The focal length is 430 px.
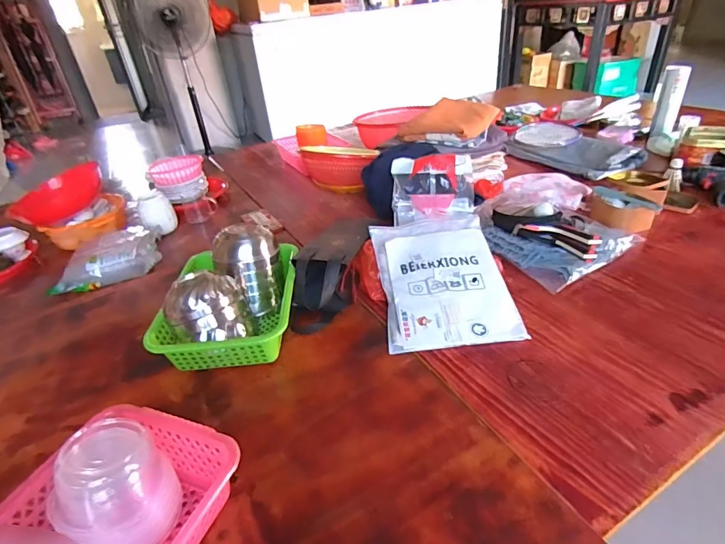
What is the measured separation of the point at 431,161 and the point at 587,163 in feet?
2.086

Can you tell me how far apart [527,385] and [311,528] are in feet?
1.162

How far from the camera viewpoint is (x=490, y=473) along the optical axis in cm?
51.2

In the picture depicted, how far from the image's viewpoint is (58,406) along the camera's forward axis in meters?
0.688

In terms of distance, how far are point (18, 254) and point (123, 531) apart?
100.5 cm

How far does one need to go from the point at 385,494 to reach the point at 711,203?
110.6cm

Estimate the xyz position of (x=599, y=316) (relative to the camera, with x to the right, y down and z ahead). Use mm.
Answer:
(411, 78, 739)

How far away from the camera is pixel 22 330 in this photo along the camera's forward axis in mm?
882

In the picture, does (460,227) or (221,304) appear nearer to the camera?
(221,304)

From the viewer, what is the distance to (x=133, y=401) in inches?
25.32

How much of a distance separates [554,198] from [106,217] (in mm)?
1217

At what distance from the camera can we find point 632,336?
2.272 feet

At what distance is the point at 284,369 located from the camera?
2.273ft

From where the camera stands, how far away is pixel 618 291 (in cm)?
79.3

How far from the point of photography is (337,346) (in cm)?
72.2

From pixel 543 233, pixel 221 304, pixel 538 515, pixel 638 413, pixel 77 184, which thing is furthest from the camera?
pixel 77 184

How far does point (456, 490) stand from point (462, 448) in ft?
0.187

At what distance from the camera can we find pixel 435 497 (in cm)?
49.3

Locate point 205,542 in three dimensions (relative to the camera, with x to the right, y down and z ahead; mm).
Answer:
(-173, 299, 471)

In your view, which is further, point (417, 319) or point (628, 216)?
point (628, 216)

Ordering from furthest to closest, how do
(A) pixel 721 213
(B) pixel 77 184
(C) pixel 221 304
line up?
1. (B) pixel 77 184
2. (A) pixel 721 213
3. (C) pixel 221 304

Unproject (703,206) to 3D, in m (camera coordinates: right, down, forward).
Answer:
(0.840, -0.160, 1.049)

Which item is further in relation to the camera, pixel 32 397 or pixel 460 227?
pixel 460 227
